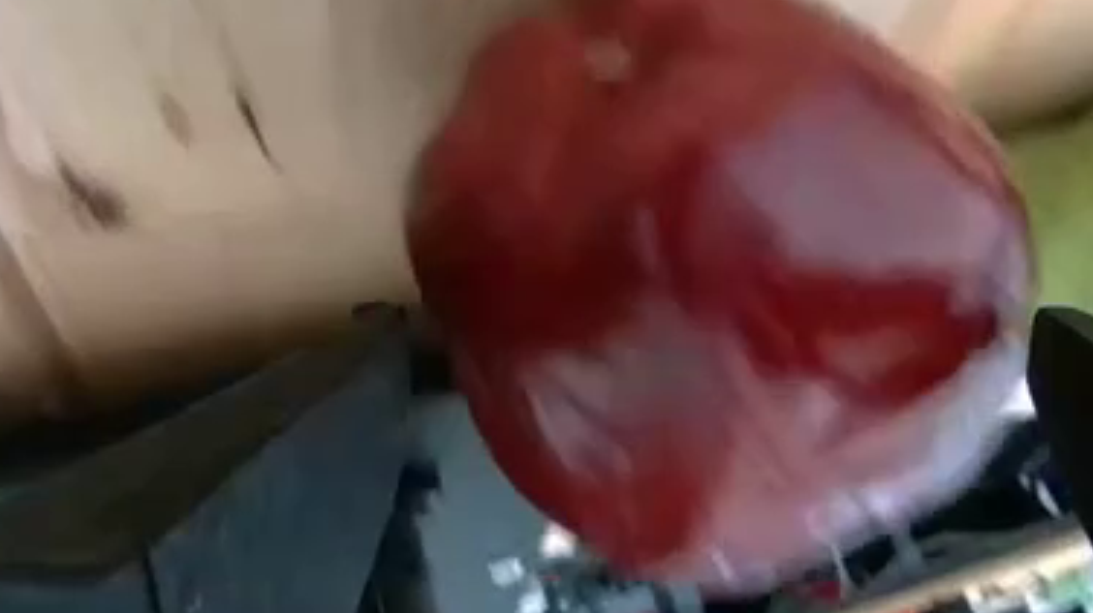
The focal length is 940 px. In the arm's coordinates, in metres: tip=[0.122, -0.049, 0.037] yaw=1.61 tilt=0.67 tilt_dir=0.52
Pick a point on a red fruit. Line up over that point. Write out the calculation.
Red fruit: at (722, 230)
Where the gripper would land: (738, 341)
Error right in the picture: about -0.002 m
Error up in the picture: about 0.020 m
Picture right, in the arm's axes = (cos(yaw), sin(yaw)) = (cos(1.61), sin(1.61)) = (-0.039, 0.999)
Picture up, in the arm's axes = (-sin(yaw), cos(yaw)) = (-0.999, -0.039)
Move = error right * picture right + error up * picture up = -0.002 * (-0.039, 0.999) + 0.020 * (-0.999, -0.039) = (-0.020, -0.003) m
New position = tip + move = (0.122, -0.049) + (-0.020, -0.003) = (0.102, -0.052) m
Length of the move = sqrt((-0.020)^2 + (-0.003)^2) = 0.02022 m
Lined up before moving (within 0.02 m)? 0.02022 >= 0.02, so no
